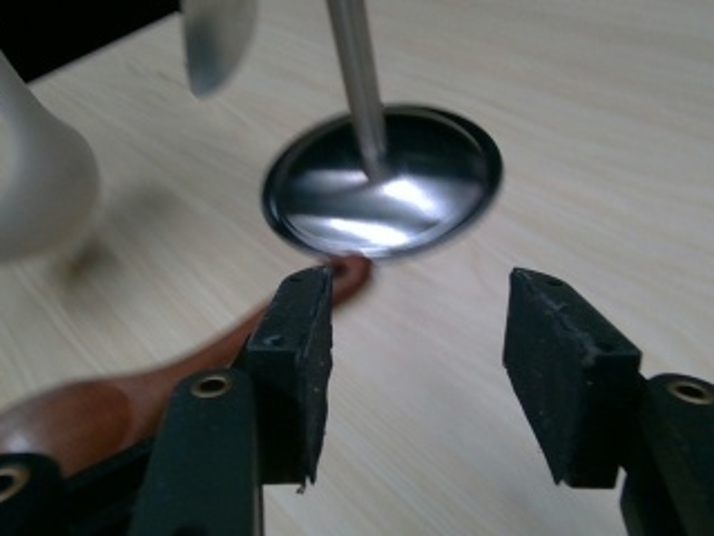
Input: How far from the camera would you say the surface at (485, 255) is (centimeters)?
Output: 24
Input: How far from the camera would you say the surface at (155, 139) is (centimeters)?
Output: 37
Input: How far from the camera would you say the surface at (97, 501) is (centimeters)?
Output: 6
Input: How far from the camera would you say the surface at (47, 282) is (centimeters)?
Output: 29
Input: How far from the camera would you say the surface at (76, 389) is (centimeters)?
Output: 21
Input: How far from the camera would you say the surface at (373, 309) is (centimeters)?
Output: 23
